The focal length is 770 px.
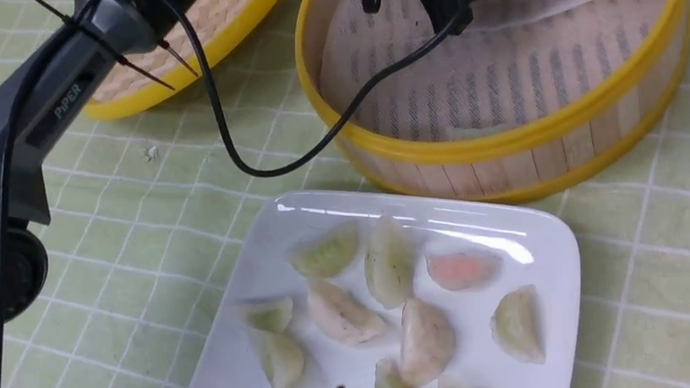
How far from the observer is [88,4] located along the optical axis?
40.9cm

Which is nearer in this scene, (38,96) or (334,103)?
(38,96)

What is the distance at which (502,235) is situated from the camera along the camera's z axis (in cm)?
49.6

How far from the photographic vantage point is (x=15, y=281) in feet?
1.337

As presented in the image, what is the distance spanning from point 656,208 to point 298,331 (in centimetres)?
24.0

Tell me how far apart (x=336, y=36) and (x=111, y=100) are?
0.200m

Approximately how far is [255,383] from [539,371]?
7.34 inches

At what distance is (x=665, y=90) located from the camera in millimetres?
507

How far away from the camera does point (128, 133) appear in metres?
0.695

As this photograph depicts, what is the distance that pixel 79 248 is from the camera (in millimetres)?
643

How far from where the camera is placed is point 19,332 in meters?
0.617

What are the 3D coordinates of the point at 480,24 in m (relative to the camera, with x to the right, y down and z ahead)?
(0.098, -0.122, 0.576)

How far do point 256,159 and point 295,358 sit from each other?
189 millimetres

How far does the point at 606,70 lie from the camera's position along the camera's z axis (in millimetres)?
513

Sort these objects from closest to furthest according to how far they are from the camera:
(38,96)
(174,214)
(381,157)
(38,96) < (381,157) < (174,214)

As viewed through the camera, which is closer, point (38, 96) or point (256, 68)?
point (38, 96)

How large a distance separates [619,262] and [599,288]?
0.021 meters

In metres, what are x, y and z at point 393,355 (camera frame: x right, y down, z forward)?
(0.031, 0.104, 0.488)

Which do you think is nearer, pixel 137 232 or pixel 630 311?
pixel 630 311

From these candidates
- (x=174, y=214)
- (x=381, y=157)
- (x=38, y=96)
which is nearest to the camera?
(x=38, y=96)

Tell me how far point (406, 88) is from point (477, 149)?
11.8 cm

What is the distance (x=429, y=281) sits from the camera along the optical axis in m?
0.506

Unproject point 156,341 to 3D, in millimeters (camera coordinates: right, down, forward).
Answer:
(-141, 110, 564)
